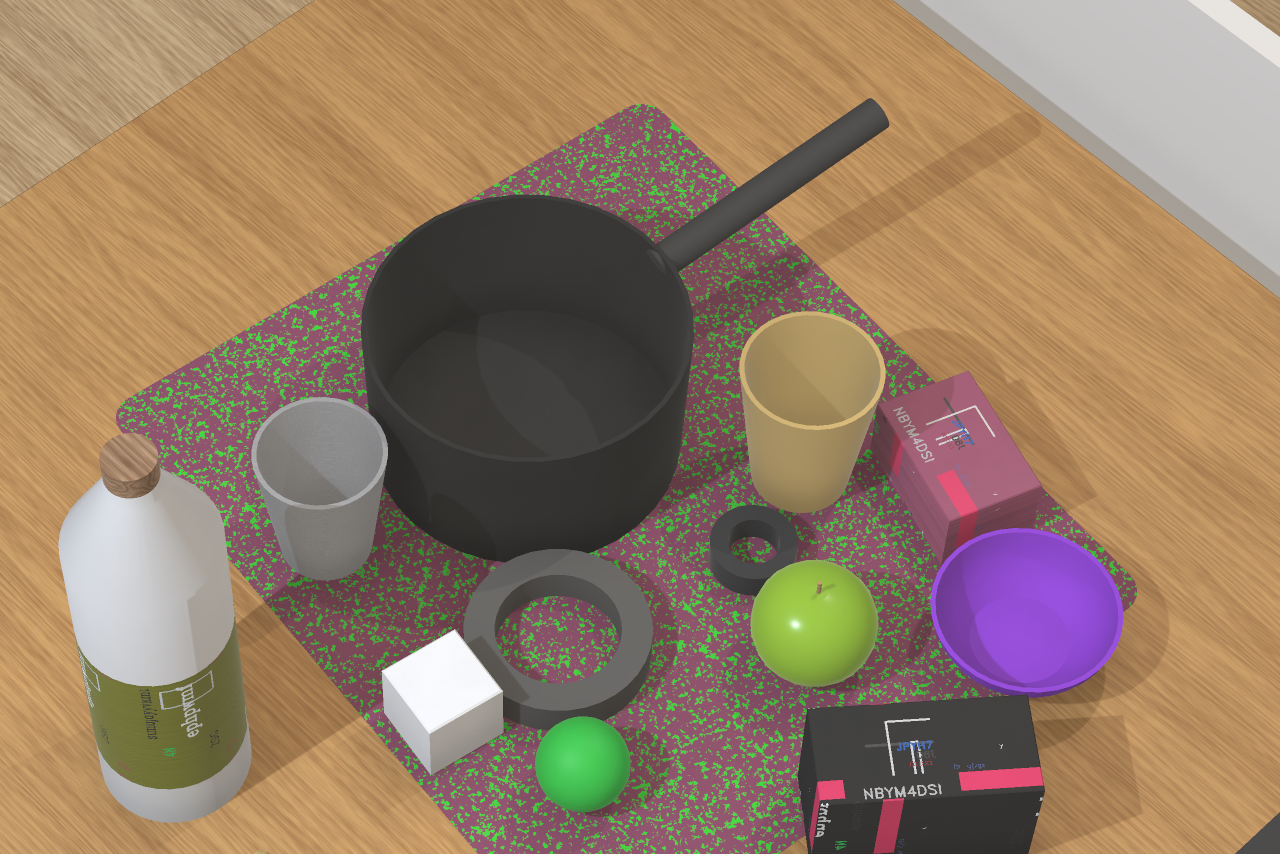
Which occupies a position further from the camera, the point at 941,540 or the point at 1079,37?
the point at 1079,37

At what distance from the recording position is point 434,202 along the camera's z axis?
7.394ft

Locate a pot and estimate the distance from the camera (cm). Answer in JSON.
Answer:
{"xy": [548, 358], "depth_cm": 217.9}

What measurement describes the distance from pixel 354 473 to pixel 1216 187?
0.620 m

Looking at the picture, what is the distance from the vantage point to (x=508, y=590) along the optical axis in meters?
2.055

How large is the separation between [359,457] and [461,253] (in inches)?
6.15

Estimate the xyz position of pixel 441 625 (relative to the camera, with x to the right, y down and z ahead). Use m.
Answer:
(-0.120, 0.120, 2.067)

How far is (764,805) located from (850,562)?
17.9 centimetres

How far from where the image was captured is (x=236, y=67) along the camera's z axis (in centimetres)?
231.5

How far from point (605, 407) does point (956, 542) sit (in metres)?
0.240

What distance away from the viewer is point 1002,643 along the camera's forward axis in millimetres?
2068

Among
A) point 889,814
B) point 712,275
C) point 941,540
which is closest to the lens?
point 889,814

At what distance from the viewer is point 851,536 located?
2.113m

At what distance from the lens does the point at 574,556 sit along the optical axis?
6.791 feet

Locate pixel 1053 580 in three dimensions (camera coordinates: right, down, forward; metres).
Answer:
(0.251, 0.093, 2.083)

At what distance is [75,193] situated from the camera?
224.8cm

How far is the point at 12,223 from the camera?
7.325ft

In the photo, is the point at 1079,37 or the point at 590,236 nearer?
the point at 590,236
